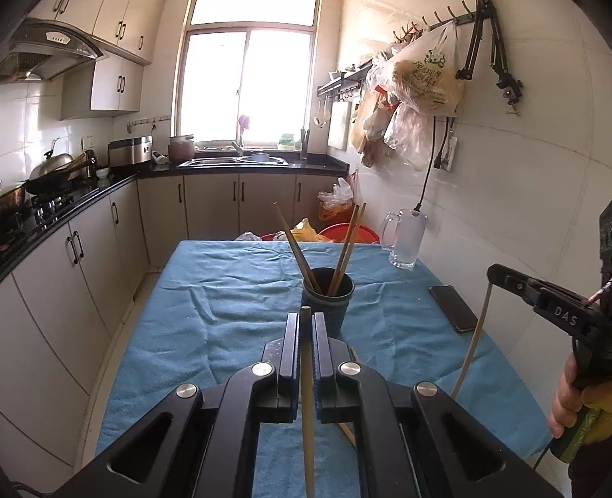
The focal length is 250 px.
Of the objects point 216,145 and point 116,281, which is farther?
point 216,145

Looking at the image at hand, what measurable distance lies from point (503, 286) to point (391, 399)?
181 mm

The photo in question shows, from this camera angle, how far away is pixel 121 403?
0.695ft

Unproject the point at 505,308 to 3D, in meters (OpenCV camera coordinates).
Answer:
(0.518, 0.149, 0.467)

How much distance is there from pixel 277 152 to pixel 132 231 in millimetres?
1295

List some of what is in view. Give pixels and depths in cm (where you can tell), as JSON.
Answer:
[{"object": "table", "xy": [235, 302], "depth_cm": 45.2}, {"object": "dark cup", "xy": [328, 294]}]

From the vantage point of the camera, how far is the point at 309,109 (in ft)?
5.915

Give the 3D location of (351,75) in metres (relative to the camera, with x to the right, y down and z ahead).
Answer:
(0.259, -0.999, 1.143)

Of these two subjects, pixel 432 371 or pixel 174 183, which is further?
pixel 174 183

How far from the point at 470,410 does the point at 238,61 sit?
2.452m

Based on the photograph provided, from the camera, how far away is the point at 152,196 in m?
1.396

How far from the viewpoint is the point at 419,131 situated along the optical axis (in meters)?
0.743

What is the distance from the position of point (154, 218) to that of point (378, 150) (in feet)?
4.858

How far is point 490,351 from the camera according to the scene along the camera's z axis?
0.369 m

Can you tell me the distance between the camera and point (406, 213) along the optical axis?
2.038 feet

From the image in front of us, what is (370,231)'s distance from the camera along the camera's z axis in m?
1.103

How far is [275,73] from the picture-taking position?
5.626 ft

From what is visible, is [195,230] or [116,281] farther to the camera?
[195,230]
